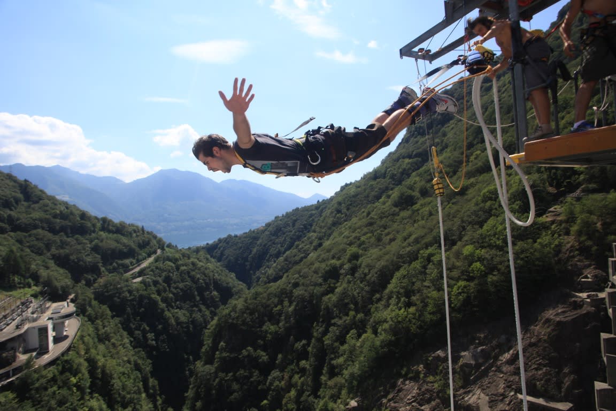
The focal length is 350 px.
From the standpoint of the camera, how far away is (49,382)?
27516 mm

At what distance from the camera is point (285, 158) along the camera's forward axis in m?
3.99

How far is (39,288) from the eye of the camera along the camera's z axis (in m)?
47.8

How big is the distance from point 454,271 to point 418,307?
3046mm

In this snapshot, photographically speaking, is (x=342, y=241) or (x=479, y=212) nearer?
(x=479, y=212)

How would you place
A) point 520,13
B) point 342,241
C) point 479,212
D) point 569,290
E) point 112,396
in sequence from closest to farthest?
point 520,13
point 569,290
point 479,212
point 112,396
point 342,241

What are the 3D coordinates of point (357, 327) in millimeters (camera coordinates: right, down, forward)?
(4179, 10212, 29312)

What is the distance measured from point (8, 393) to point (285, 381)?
21139 mm

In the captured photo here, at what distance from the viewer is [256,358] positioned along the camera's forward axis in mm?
38156

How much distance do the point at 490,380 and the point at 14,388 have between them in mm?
31467

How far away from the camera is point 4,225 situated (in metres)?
59.9

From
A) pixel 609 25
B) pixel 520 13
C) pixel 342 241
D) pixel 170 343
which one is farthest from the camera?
pixel 170 343

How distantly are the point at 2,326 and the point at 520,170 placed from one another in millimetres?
42187

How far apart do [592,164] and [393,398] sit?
61.7 feet

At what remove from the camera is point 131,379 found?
43406 mm

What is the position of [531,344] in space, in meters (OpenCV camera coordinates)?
(9.22, 5.75, 14.48)

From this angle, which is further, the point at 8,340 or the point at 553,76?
the point at 8,340

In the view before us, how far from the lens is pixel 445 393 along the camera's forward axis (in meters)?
16.7

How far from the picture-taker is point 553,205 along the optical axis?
759 inches

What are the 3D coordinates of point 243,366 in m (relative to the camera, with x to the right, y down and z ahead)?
(-6.97, 17.38, 37.94)

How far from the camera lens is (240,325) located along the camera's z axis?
4172cm

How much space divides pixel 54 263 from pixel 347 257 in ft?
172

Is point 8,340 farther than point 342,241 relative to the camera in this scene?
No
